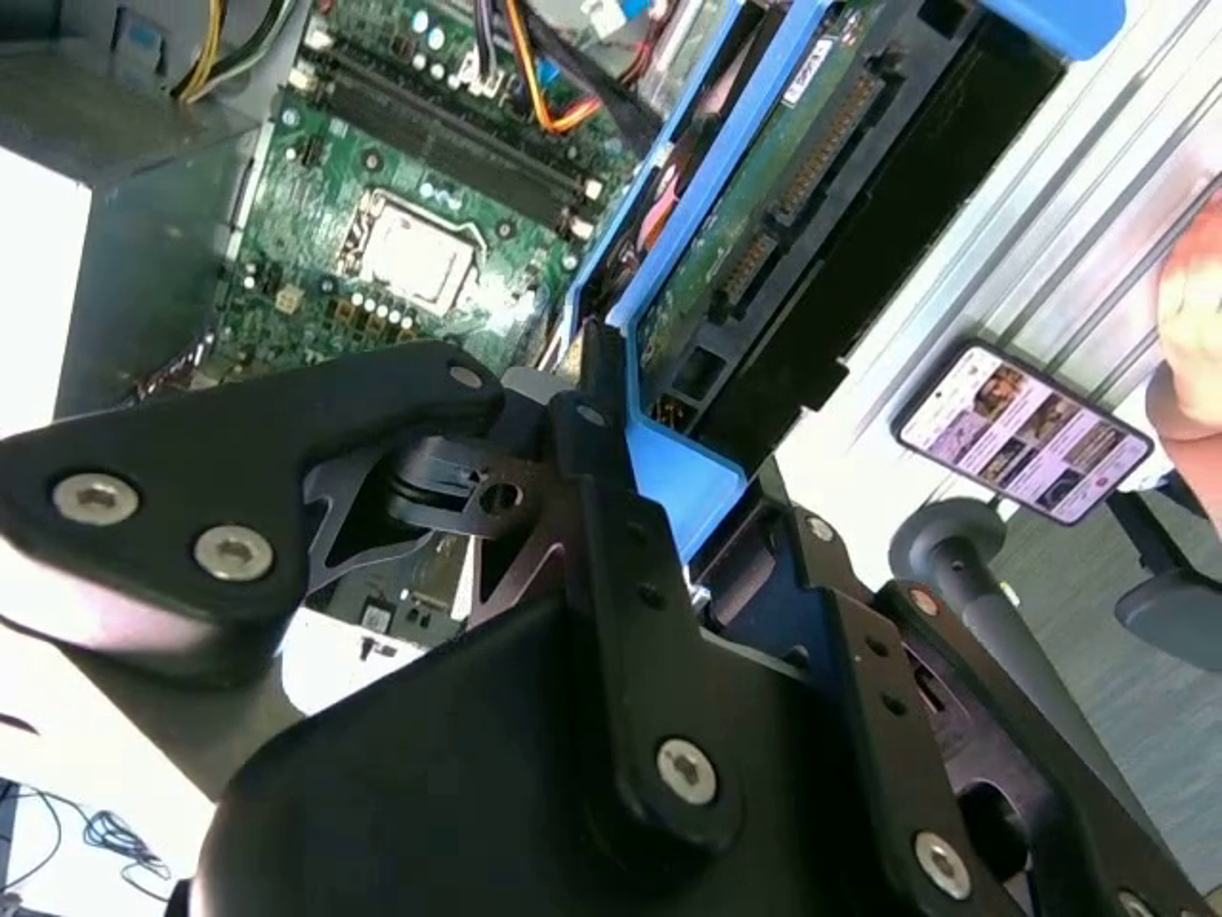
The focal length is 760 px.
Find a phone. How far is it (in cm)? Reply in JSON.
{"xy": [990, 419], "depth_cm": 47.1}
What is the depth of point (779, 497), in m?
0.134
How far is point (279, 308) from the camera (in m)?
0.428
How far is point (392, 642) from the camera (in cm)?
34.8
